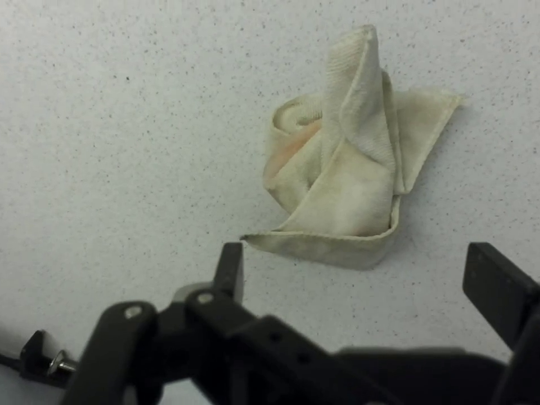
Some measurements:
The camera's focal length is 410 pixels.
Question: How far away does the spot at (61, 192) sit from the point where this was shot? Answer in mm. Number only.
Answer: 406

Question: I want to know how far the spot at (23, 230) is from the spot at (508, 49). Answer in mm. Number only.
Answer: 469

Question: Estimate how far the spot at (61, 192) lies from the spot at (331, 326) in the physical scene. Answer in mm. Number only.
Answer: 294

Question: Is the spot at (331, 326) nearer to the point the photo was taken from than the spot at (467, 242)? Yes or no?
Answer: no

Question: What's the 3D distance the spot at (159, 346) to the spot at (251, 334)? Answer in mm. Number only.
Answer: 32

